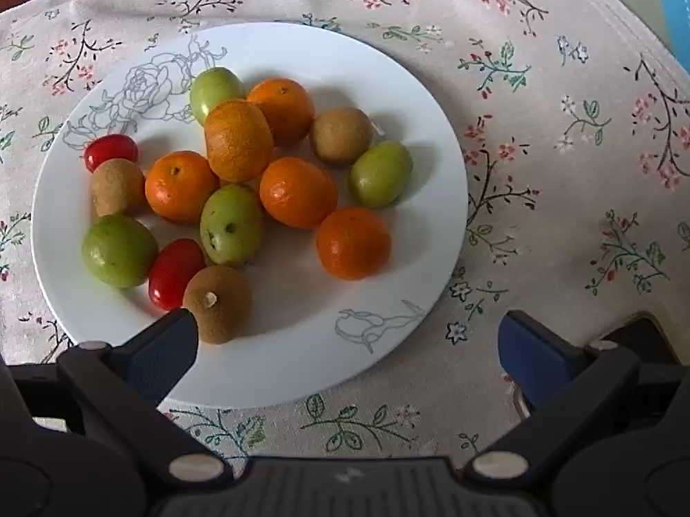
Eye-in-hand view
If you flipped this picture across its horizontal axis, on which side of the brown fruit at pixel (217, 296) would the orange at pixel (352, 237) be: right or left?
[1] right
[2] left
1

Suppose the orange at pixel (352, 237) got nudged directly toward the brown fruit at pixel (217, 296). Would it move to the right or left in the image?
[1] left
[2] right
1

